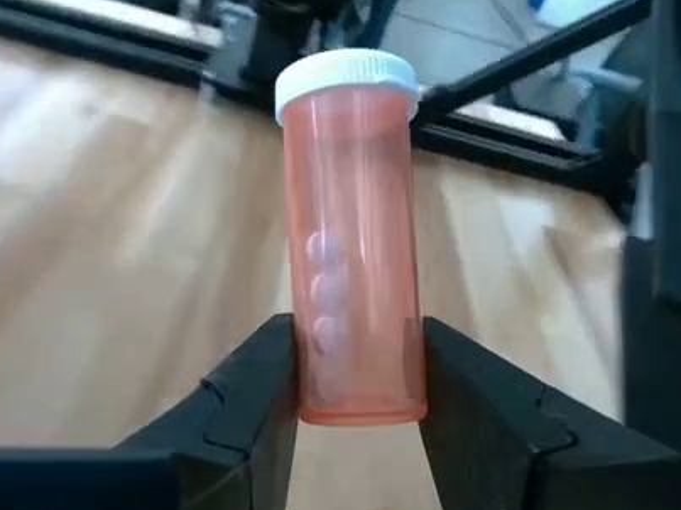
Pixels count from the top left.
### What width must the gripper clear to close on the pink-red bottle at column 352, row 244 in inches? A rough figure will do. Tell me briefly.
Somewhere near 1 in.

